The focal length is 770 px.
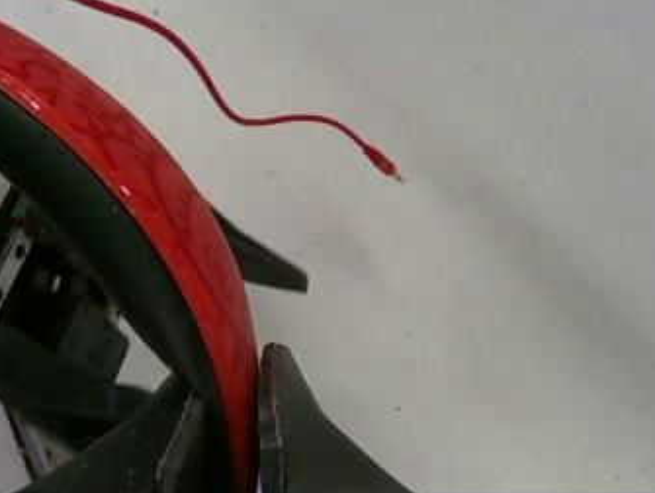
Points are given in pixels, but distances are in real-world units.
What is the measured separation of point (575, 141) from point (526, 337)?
0.399 feet

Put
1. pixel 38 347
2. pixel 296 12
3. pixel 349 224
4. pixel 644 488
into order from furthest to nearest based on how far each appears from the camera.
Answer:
pixel 296 12
pixel 349 224
pixel 644 488
pixel 38 347

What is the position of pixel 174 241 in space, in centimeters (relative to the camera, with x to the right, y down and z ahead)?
(-2.1, -0.1, 10.6)

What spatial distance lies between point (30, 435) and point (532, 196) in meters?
0.355

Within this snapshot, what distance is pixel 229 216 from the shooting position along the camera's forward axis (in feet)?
1.691

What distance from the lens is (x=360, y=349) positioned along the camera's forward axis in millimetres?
447

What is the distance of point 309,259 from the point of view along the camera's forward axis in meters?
0.483

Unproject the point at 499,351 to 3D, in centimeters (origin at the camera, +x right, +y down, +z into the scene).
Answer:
(9.3, 5.7, 42.2)

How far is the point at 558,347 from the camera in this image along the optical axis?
0.413 m

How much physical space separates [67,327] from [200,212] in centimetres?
22.0

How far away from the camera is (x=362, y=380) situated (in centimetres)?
43.9

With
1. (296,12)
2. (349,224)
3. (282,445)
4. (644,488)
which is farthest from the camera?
(296,12)

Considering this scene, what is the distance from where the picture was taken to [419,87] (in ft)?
1.665

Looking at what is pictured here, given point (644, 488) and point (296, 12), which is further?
point (296, 12)

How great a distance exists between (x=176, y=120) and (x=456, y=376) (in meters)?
0.284

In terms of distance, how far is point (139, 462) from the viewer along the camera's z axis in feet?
0.296

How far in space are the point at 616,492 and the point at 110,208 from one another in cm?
34.3

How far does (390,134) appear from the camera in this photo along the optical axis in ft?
1.641

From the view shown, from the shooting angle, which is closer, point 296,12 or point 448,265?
point 448,265

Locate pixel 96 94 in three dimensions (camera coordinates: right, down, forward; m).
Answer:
(-0.034, -0.022, 0.112)

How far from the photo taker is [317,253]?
1.581ft

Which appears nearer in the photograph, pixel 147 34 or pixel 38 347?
pixel 38 347

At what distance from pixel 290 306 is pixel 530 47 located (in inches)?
8.69
